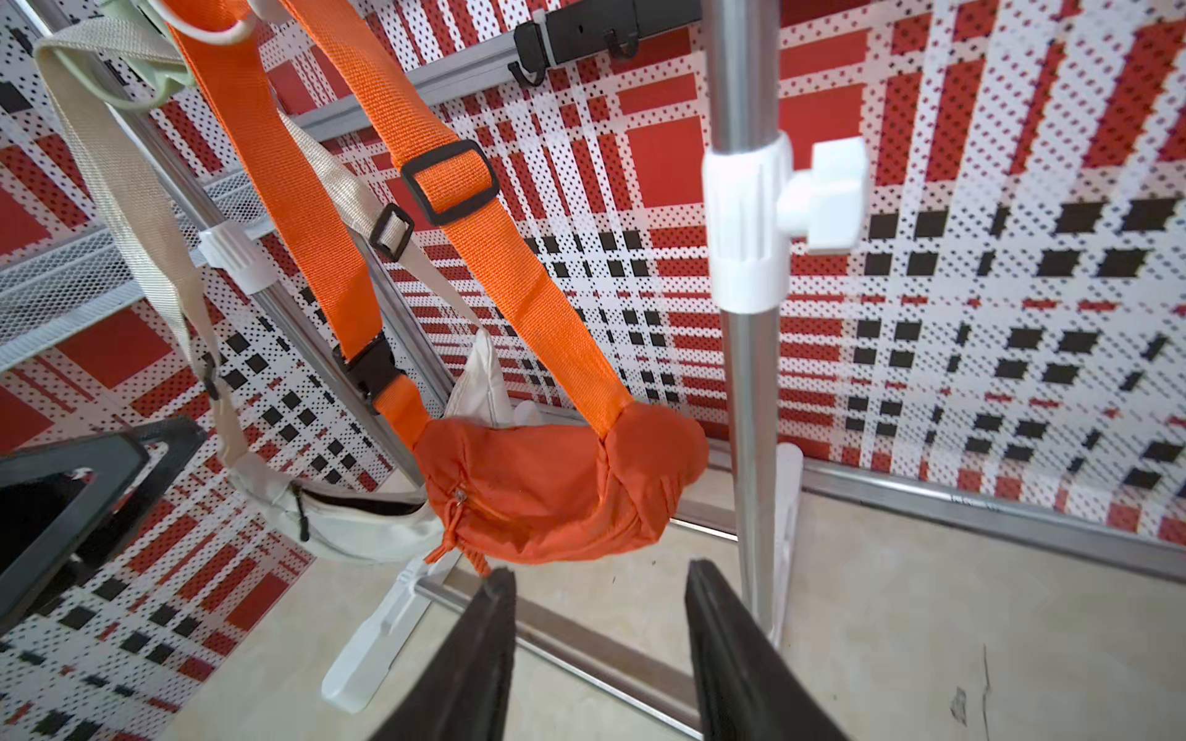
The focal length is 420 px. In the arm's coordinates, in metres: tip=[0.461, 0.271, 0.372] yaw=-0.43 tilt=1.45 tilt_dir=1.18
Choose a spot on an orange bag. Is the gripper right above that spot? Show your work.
Orange bag: at (537, 495)
Where the gripper would land: below the picture
Gap right in the picture ≈ -0.107 m
Gap up in the picture ≈ 0.196 m
Picture right, in the arm's axes = (cos(yaw), sin(yaw)) = (cos(-0.43), sin(-0.43)) = (0.909, -0.417)
Picture up, in the arm's axes = (-sin(yaw), cos(yaw)) = (0.417, 0.909)
Move = gap right × picture right + gap up × picture up = -0.107 × (0.909, -0.417) + 0.196 × (0.417, 0.909) = (-0.016, 0.223) m
Goal = tip + move = (0.461, 0.271) + (-0.016, 0.223) = (0.445, 0.494) m
Distance to move = √((-0.016)² + 0.223²) = 0.224 m
Lined up (within 0.02 m)? 0.224 ≥ 0.02, so no
